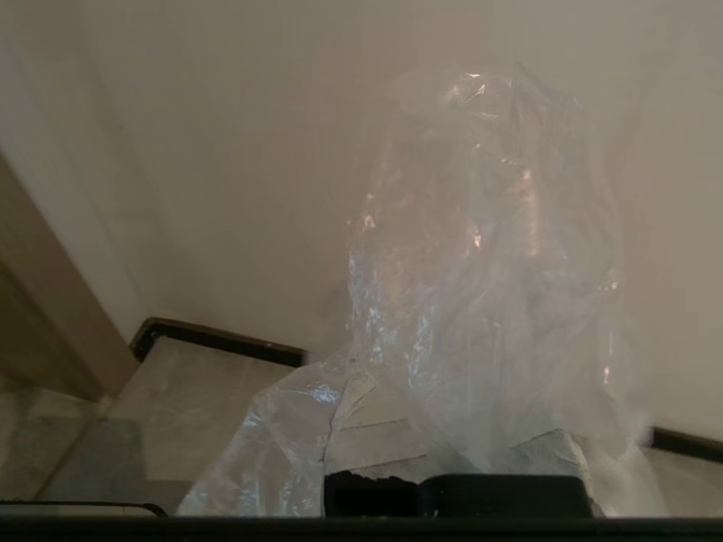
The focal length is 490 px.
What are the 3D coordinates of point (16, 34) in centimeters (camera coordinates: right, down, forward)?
(-36.4, -25.1, 53.4)

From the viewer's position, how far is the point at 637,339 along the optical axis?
0.58 m

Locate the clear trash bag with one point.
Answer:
(481, 264)

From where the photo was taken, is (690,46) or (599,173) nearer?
(690,46)

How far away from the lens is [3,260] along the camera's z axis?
59.6 cm

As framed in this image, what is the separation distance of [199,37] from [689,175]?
467mm

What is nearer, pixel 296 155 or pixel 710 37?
pixel 710 37

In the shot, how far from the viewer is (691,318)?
0.53m

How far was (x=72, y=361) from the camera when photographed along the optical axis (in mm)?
741

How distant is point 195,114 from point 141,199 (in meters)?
0.19

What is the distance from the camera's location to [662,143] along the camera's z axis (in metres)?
0.41

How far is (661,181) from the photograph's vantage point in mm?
433

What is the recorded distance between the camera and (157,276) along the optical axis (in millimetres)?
800

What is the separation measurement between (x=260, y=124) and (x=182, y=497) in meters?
0.54

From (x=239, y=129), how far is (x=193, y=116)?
5.4 centimetres

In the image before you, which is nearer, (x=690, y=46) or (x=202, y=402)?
(x=690, y=46)

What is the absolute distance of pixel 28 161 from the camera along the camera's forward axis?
2.009ft

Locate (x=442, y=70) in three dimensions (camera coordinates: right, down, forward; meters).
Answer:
(0.070, -0.174, 0.422)
